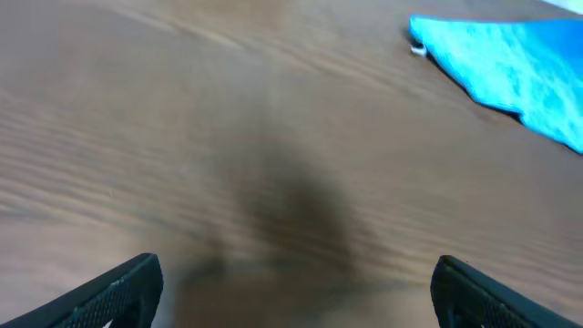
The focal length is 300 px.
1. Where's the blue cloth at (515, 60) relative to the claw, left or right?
That's right.
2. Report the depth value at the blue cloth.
387 millimeters.
